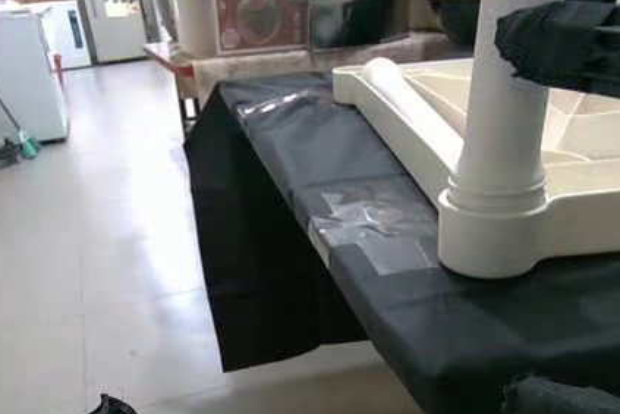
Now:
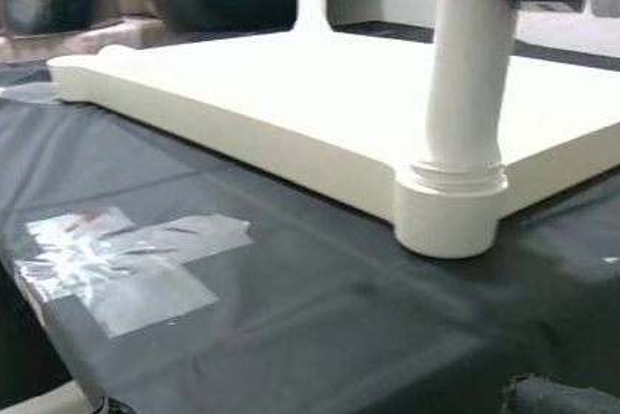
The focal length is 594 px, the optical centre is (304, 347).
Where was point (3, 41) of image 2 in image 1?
[305, 54]
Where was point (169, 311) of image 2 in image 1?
[429, 264]
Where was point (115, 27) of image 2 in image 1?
[401, 41]
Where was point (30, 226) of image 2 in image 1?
[323, 194]
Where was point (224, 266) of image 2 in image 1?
hidden
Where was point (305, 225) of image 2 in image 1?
hidden
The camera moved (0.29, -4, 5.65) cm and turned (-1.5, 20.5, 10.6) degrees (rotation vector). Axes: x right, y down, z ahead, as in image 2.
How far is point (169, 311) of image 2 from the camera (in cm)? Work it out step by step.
Match in image 1: (429, 264)
Lens distortion: small
Without the rotation = (429, 264) rotated by (1.5, -20.5, -10.6) degrees = (196, 247)
Parallax in y = 247 - 311 = -64 px
Pixels from centre = 247 - 347 = -100 px
Depth = (focal length × move down - pixels from centre × move ahead) / parallax = (594 × (-4) - (-100) × 5.65) / (-64) = (-2376 - (-565)) / (-64) = -1811 / (-64) = 28.3 cm
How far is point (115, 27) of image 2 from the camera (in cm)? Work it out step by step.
Match in image 1: (401, 41)
Lens distortion: small
Without the rotation = (401, 41) rotated by (1.5, -20.5, -10.6) degrees = (125, 21)
Parallax in x = 125 - 115 = 10 px
Pixels from centre = 125 - 304 = -179 px
Depth = (focal length × move right - pixels from centre × move ahead) / parallax = (594 × 0.29 - (-179) × 5.65) / 10 = (172.26 - (-1011.35)) / 10 = 1183.61 / 10 = 118.4 cm
